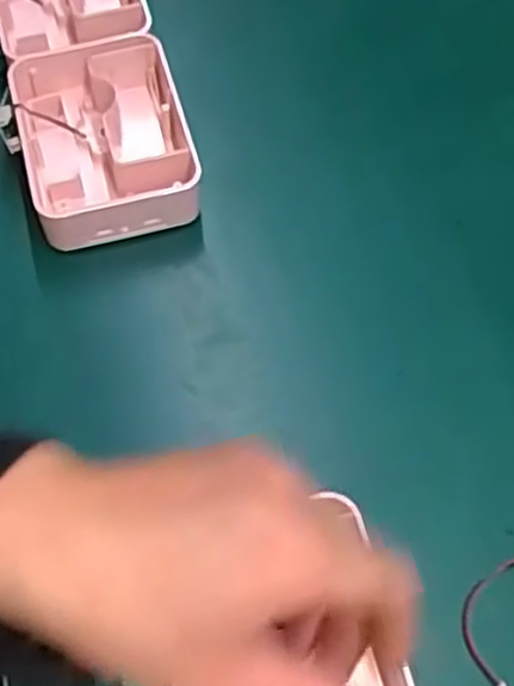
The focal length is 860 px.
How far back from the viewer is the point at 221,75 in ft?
2.055

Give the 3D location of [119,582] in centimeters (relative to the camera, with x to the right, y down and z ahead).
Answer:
(-4.3, 7.4, 27.3)

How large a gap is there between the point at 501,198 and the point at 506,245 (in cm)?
3.2

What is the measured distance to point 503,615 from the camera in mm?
432

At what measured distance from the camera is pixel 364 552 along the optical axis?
0.289m

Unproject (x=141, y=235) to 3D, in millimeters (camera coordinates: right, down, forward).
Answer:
(-71, -66, 519)

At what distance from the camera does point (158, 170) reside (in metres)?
0.496

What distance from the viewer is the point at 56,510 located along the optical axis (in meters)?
0.283

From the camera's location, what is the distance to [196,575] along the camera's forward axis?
0.898 ft

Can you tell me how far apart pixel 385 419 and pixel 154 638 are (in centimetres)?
26.2

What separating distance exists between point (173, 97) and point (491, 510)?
12.08 inches

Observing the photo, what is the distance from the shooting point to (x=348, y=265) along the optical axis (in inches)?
20.85

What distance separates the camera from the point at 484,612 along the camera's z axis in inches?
16.94

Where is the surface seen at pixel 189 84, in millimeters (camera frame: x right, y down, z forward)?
(-52, -196, 637)

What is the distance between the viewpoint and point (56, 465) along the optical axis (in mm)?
298

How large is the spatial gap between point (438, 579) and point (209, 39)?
0.403m

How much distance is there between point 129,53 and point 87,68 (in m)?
0.028

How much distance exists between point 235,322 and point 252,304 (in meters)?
0.017
